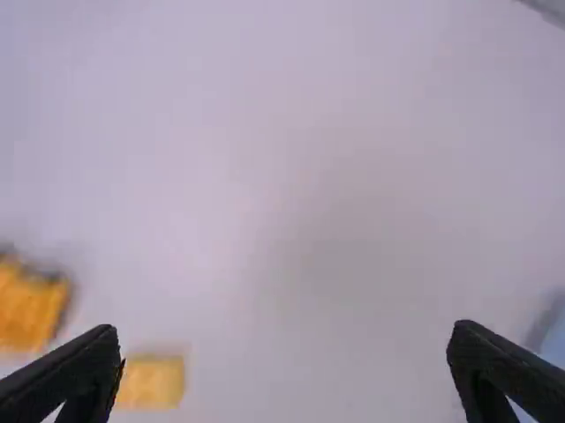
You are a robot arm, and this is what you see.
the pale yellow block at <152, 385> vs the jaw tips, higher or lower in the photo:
Lower.
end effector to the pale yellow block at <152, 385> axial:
0.12 m.
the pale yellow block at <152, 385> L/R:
Left.
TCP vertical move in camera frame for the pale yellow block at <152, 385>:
Down.
